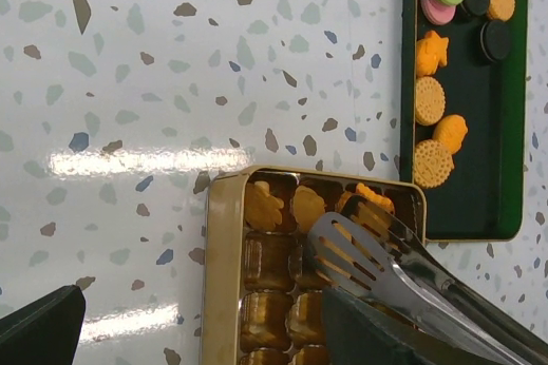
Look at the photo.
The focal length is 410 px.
Viewed in portrait after a clockwise quarter-turn, does the dark green tray at (475, 206) lie toward the top or bottom?
=> bottom
Cutting the print down the middle and keeping only the right piece, would you still have most of the dark green tray at (475, 206)?
=> yes
